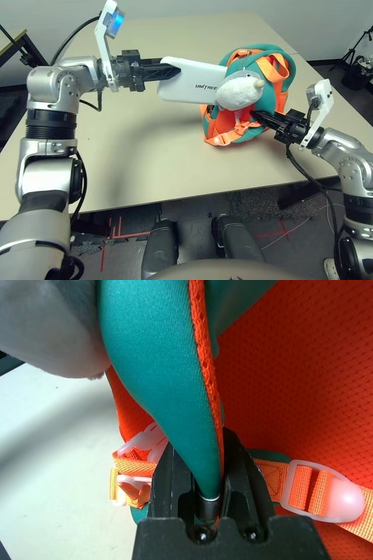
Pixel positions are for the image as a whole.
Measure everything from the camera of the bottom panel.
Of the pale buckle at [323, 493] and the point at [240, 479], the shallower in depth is the point at [240, 479].
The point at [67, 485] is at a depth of 280 mm.
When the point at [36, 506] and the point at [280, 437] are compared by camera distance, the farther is the point at [36, 506].
